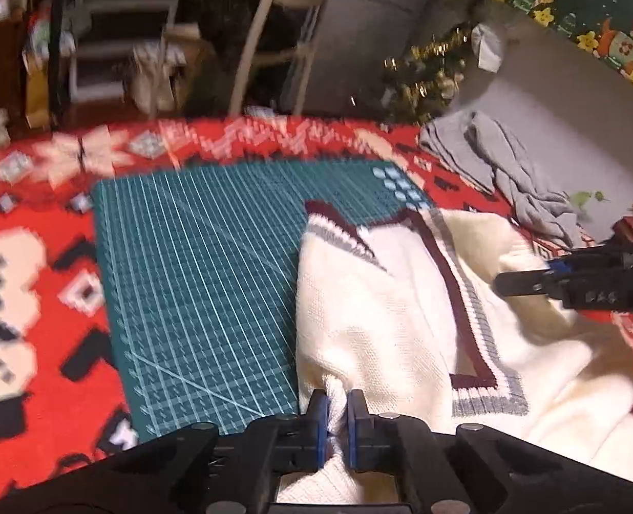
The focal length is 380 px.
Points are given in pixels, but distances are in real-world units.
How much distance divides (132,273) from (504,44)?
1495mm

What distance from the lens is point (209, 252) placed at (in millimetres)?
235

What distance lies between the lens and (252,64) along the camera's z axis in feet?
2.895

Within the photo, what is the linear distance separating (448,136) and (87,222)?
435 millimetres

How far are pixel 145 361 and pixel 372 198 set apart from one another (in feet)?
0.777

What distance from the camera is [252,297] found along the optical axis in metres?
0.218

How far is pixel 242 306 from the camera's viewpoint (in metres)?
0.211

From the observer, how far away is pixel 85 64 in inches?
50.08

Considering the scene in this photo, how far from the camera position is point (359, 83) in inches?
63.44

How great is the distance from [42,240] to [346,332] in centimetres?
20.2

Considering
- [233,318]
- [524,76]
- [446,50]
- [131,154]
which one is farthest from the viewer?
[446,50]

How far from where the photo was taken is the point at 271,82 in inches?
58.54

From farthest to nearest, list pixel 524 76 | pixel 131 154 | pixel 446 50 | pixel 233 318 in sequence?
pixel 446 50
pixel 524 76
pixel 131 154
pixel 233 318

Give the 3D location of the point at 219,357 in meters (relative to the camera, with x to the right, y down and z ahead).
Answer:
(-0.050, 0.049, 0.184)

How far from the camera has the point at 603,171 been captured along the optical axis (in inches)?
38.66

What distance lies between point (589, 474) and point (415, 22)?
182.5 centimetres

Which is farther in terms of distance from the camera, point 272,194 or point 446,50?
point 446,50

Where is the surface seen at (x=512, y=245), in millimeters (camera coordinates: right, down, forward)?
(160, -13, 284)

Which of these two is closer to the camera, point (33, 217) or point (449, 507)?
point (449, 507)

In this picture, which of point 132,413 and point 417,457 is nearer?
point 417,457

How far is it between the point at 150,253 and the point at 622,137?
1.329 metres

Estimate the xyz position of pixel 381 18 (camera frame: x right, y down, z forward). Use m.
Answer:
(0.253, -1.033, 1.385)

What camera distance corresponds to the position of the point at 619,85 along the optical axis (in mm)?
849
